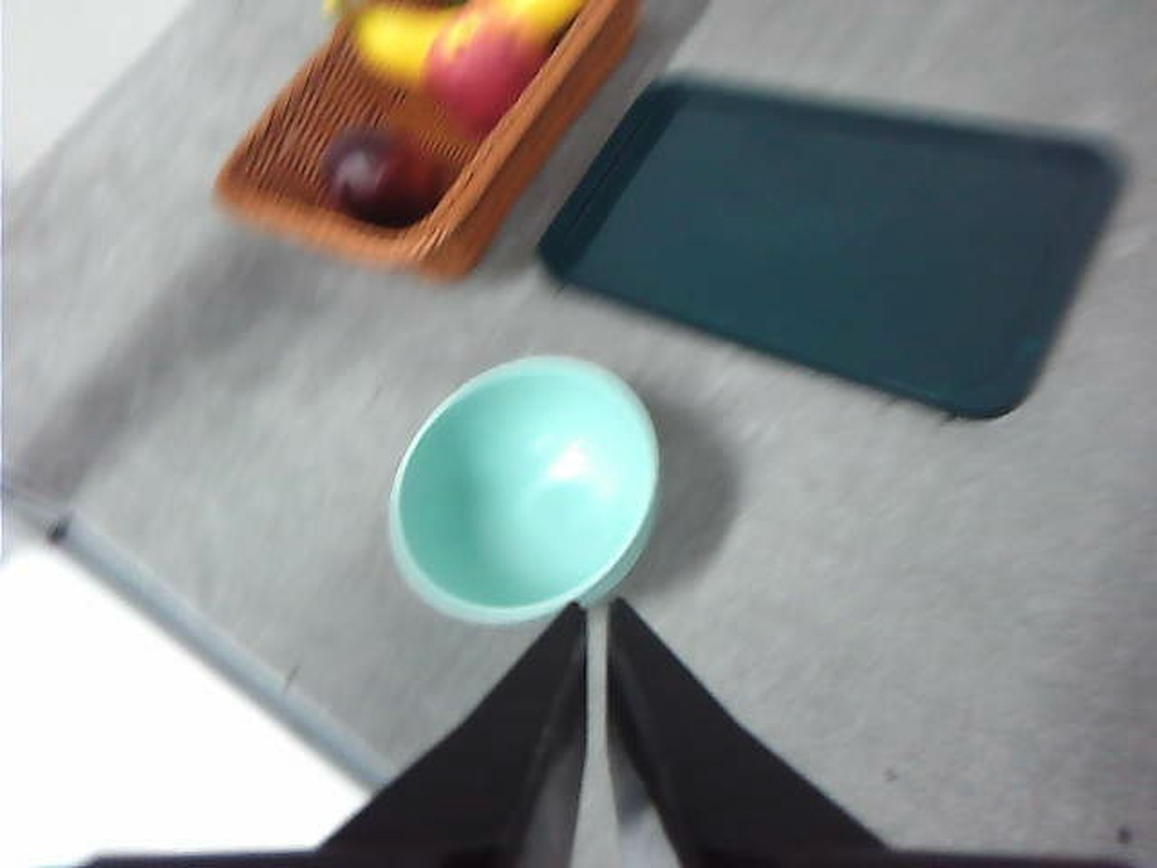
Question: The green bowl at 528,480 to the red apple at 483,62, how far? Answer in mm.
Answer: Approximately 245 millimetres

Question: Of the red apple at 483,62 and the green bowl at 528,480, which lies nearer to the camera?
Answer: The green bowl

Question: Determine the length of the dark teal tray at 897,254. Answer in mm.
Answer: Approximately 267 millimetres

